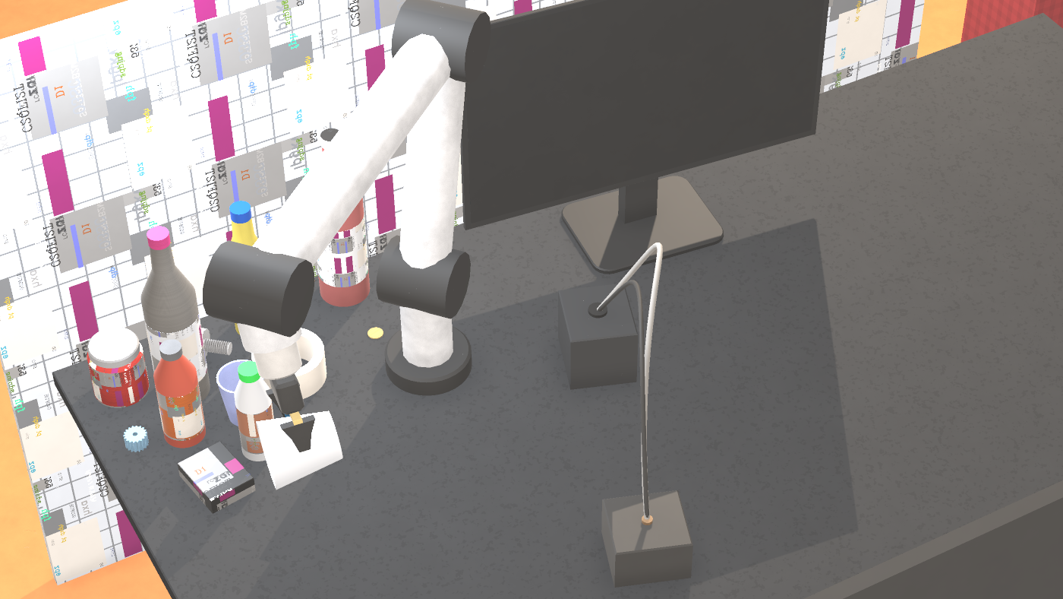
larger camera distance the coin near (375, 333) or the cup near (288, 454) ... coin
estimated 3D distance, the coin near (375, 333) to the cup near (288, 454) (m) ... 0.56
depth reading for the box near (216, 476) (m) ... 3.01
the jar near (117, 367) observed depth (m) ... 3.09
